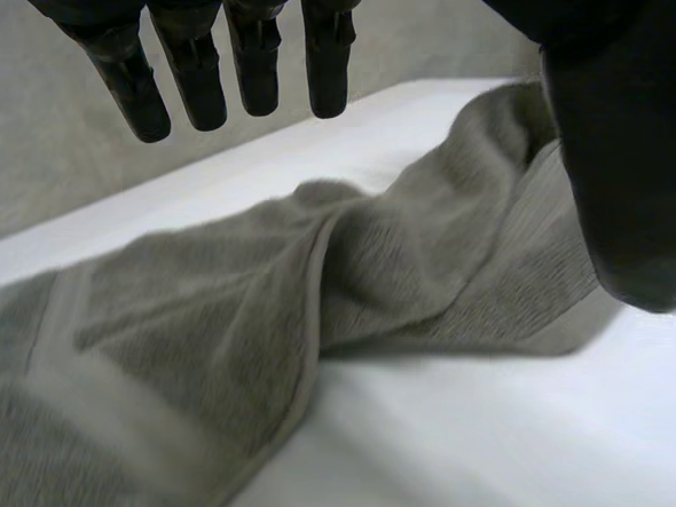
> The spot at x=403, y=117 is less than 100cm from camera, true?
yes
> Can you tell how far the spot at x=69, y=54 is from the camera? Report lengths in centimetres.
around 61.0cm
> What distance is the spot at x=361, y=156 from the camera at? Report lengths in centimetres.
around 61.2cm
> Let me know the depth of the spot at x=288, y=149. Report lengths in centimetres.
around 71.4cm
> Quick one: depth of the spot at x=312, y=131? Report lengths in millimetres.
around 774mm
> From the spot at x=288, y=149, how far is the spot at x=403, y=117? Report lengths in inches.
around 7.7in
